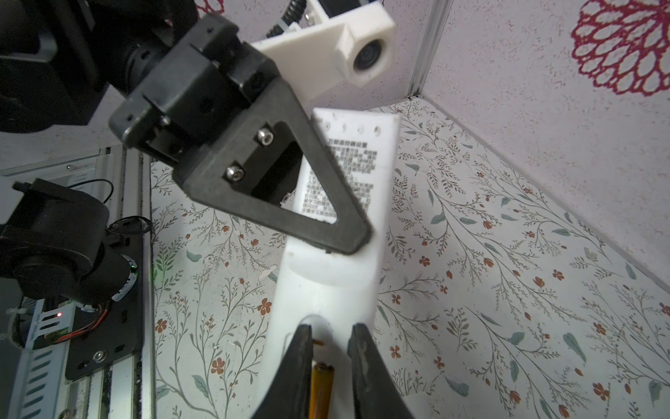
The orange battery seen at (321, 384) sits 0.09 m from the camera.
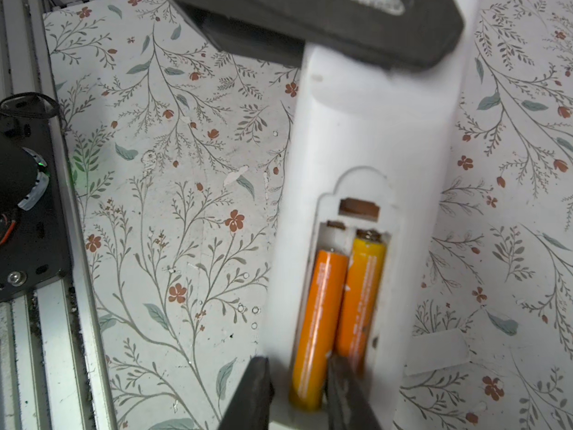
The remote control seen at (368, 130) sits 0.09 m from the camera.
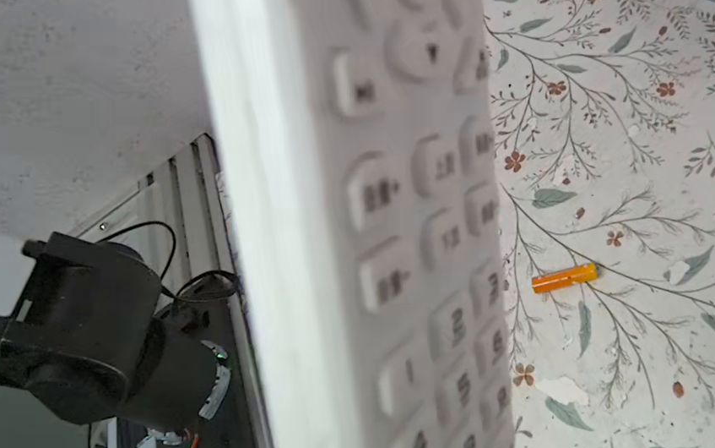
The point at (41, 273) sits 0.37 m from the camera.
